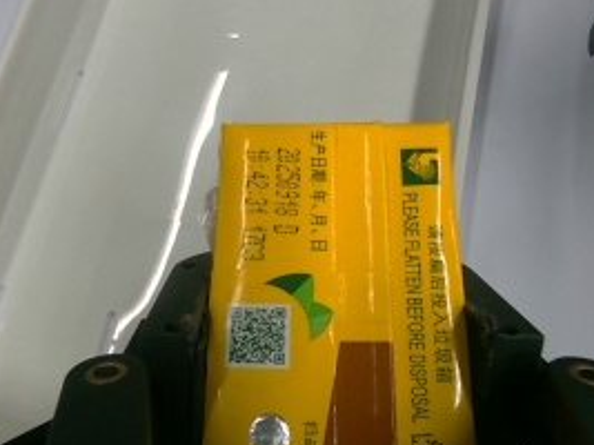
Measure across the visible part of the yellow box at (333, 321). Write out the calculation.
True size ≈ 4.2 cm
Endpoints: (212, 321), (463, 321)
Size in pixels = 463 − 212 = 251 px
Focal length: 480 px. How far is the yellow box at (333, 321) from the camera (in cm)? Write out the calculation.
Depth = focal length × true size / size in pixels = 480 × 4.2 / 251 = 8.0 cm
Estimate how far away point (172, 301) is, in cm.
8.2
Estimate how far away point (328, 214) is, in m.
0.085
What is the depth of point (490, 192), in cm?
22.3
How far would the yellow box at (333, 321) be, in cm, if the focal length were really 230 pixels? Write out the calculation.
Depth = focal length × true size / size in pixels = 230 × 4.2 / 251 = 3.8 cm
